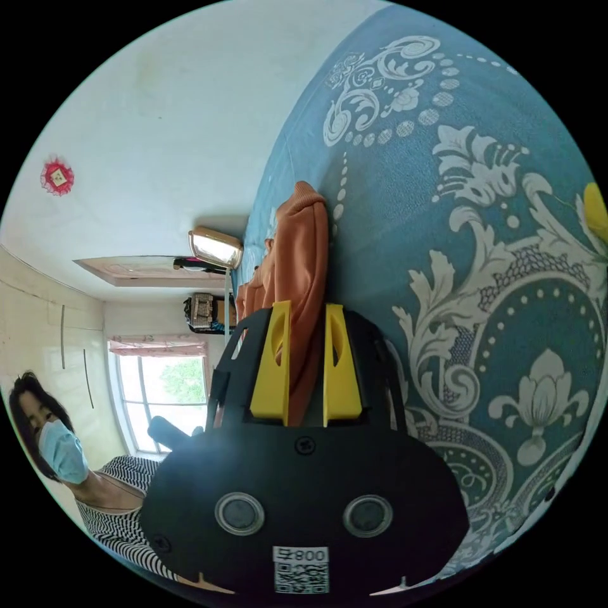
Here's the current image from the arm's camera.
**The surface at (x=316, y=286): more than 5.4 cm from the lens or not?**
Yes

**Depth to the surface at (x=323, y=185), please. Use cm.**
Approximately 17.0 cm.

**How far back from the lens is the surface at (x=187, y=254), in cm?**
The camera is 101.0 cm from the surface at (x=187, y=254).

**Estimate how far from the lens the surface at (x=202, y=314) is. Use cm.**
190.1 cm, roughly.

